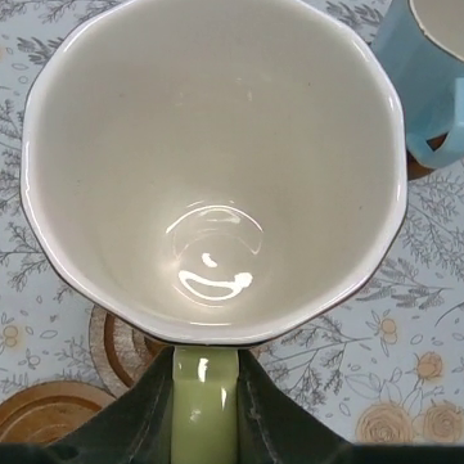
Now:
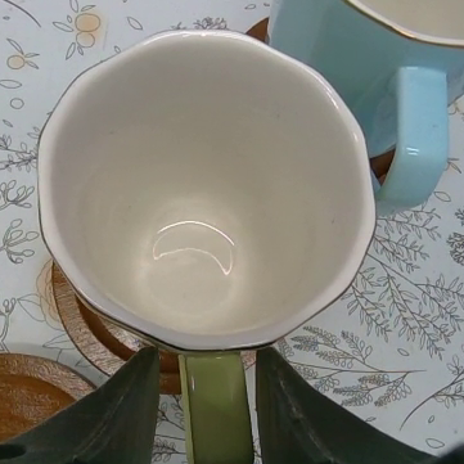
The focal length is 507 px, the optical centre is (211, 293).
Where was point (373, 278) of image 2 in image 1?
[420, 225]
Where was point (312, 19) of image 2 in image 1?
[408, 50]
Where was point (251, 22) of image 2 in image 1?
hidden
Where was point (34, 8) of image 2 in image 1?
hidden
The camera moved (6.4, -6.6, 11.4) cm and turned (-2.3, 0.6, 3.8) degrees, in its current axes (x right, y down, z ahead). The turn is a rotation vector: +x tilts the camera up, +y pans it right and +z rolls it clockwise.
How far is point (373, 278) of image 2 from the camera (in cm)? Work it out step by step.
Match in image 1: (420, 225)
Lens distortion: small
Corrected for the turn = (420, 225) rotated by (2.3, -0.6, -3.8) degrees = (410, 191)
Shift in y = 191 − 278 = -87 px
Pixels from centre = 191 − 293 = -102 px
Depth = (focal length × move down − pixels from centre × move ahead) / shift = (507 × (-6.6) − (-102) × 11.4) / (-87) = (-3346.2 − (-1162.8)) / (-87) = -2183.4 / (-87) = 25.1 cm
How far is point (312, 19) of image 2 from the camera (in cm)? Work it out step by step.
Match in image 1: (408, 50)
Lens distortion: small
Corrected for the turn = (408, 50) rotated by (2.3, -0.6, -3.8) degrees = (388, 13)
Shift in x = 388 − 312 = 76 px
Pixels from centre = 388 − 211 = 177 px
Depth = (focal length × move right − pixels from centre × move ahead) / shift = (507 × 6.4 − 177 × 11.4) / 76 = (3244.8 − 2017.8) / 76 = 1227 / 76 = 16.1 cm
